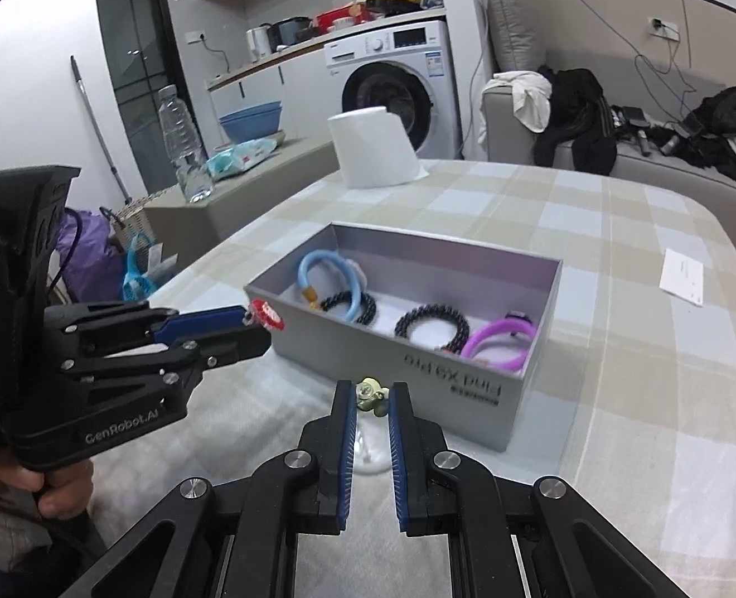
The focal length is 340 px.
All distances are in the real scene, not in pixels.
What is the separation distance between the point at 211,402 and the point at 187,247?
1.586ft

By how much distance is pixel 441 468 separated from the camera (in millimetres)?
70

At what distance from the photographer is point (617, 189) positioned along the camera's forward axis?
1.280 ft

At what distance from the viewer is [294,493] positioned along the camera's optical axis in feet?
0.217

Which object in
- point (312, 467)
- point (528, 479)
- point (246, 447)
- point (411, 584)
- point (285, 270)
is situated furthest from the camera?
point (285, 270)

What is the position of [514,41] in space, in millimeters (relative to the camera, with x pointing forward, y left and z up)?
(1003, -583, 1040)

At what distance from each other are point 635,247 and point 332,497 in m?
0.370

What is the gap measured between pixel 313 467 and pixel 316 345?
13.6 centimetres

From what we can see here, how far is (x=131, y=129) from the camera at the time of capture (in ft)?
5.280

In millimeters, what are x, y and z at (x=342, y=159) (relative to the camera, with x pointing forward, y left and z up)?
(515, 42, 221)

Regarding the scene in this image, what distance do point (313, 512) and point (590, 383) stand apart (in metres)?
0.192

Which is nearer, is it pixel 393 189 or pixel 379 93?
pixel 393 189

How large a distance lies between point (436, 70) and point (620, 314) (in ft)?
4.346

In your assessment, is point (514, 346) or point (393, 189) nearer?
point (514, 346)

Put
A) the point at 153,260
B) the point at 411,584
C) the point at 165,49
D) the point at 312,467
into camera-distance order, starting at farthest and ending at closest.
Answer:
1. the point at 165,49
2. the point at 153,260
3. the point at 411,584
4. the point at 312,467

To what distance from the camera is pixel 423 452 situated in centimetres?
7.8

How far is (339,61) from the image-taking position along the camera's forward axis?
1.311m

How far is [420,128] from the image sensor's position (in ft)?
4.244

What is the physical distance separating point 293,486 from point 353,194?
483 millimetres

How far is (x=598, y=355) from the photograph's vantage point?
194 mm

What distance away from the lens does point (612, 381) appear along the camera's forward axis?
174mm

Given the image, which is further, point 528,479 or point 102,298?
point 102,298

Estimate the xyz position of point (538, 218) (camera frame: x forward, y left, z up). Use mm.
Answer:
(355, -196, 94)
